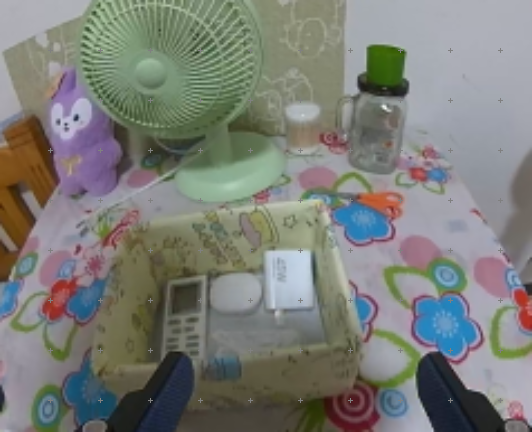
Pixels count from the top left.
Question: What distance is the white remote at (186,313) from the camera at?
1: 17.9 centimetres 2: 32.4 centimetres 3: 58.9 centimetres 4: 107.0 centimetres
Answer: 2

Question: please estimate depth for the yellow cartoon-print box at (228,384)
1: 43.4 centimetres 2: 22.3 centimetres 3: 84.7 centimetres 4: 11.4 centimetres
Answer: 2

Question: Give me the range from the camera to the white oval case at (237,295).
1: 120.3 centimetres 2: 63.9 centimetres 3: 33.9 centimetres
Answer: 3

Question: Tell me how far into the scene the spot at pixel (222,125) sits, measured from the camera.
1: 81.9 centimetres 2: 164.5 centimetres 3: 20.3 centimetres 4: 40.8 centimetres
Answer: 4

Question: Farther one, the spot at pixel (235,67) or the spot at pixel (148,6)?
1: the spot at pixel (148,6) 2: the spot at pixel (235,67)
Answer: 2

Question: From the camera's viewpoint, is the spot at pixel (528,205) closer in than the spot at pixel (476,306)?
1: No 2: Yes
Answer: 1

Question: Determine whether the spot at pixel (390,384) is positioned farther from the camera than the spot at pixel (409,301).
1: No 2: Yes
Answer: 1

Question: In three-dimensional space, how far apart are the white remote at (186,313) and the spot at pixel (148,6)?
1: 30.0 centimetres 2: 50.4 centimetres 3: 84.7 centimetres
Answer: 1

